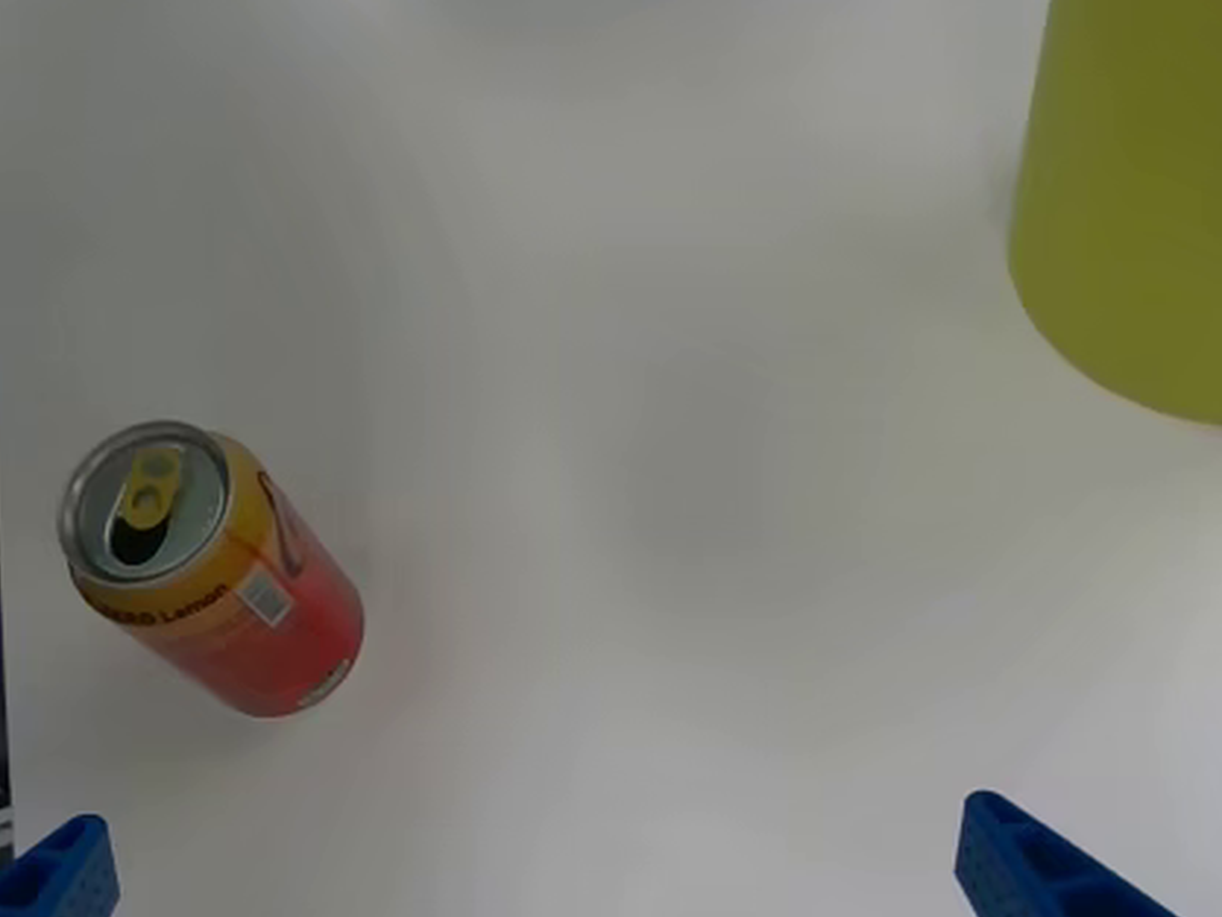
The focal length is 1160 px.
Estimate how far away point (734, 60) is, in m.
0.562
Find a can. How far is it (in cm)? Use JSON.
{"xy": [194, 549], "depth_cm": 33.7}
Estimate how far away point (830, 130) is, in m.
0.534
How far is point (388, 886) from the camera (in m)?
0.405
